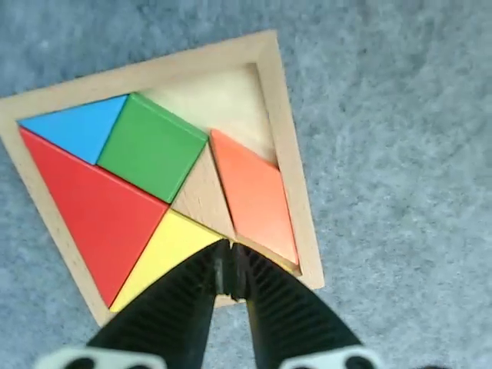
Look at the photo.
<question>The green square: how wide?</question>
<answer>36 mm</answer>
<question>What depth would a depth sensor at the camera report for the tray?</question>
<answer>149 mm</answer>
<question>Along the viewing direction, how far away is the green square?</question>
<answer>145 mm</answer>
